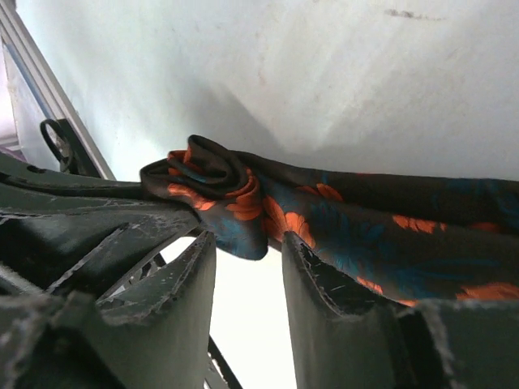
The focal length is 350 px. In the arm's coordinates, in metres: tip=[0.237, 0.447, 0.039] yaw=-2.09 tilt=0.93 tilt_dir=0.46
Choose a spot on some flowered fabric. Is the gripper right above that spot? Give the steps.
Flowered fabric: at (431, 238)
Where the gripper would land: (277, 222)
Error right in the image: about 0.065 m
Error up in the image: about 0.020 m, after correcting for the viewing angle (in raw pixels, the point is below the landing spot)
Image right, in the arm's axes = (cos(yaw), sin(yaw)) = (cos(-2.09), sin(-2.09)) = (-0.496, -0.868)
Image up, in the arm's axes = (-sin(yaw), cos(yaw)) = (0.868, -0.496)
Move = error right * image right + error up * image up = 0.065 * (-0.496, -0.868) + 0.020 * (0.868, -0.496) = (-0.015, -0.066) m
Target = tip + move = (0.237, 0.447) + (-0.015, -0.066) = (0.222, 0.381) m
Length of the move = sqrt((-0.015)^2 + (-0.066)^2) = 0.068 m
Lined up (within 0.02 m)? 0.068 >= 0.02, so no
